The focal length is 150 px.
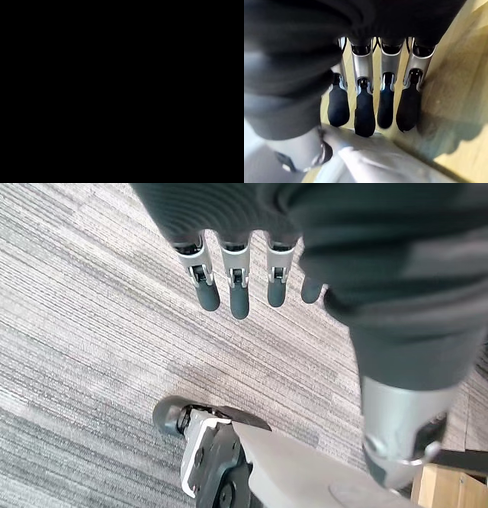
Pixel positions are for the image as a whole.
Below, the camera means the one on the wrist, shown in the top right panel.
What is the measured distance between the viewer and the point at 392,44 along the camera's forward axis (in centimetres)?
9.4

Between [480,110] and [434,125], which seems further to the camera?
[434,125]

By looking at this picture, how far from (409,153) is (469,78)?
0.066m

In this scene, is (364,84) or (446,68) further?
(364,84)

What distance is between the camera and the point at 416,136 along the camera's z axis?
0.353 ft

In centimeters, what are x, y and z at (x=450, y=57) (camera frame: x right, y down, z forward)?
(5.7, -2.3, 9.7)

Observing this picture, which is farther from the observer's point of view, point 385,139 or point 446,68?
point 385,139

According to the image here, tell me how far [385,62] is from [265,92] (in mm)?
84

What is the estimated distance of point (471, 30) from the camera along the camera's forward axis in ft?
0.282

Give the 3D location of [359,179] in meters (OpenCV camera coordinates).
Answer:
(-0.003, 0.046, 0.078)

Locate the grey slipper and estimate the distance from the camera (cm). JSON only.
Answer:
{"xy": [390, 178], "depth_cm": 8.4}

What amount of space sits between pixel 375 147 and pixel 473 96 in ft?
0.240

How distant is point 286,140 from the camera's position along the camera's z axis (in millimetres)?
64

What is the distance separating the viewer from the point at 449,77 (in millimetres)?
92

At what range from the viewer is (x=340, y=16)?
0.153 feet

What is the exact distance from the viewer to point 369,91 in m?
0.123

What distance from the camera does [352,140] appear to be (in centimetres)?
10.5

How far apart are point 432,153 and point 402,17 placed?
0.077m
